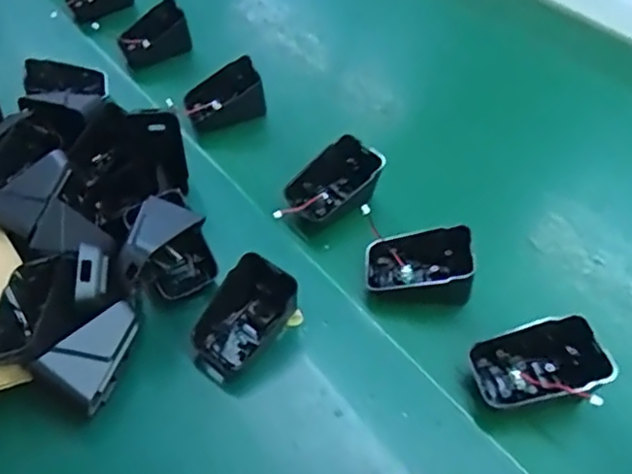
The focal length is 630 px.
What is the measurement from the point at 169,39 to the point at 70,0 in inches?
6.13

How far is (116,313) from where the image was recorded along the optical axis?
0.361m

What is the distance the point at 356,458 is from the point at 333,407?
32 millimetres

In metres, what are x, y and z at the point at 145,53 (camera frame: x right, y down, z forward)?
(-0.164, -0.176, 0.590)

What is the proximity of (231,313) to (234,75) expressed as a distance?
0.227m

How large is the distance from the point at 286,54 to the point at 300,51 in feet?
0.053

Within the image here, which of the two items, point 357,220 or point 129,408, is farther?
point 357,220

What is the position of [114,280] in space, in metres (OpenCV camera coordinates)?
(-0.119, 0.025, 0.359)

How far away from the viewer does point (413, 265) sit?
16.96 inches

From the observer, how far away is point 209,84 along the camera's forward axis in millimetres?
538

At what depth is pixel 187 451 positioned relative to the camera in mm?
364

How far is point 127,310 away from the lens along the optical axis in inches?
14.34

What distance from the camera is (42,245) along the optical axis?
1.338ft

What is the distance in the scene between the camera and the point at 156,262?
40.9 cm

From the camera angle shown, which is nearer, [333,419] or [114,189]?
[333,419]

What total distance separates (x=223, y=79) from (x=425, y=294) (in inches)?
9.92

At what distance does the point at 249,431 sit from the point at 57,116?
28.7 cm

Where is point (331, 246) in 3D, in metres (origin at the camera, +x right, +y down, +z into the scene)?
(0.011, 0.007, 0.457)

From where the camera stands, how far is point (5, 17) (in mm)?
1296

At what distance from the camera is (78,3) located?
649 millimetres
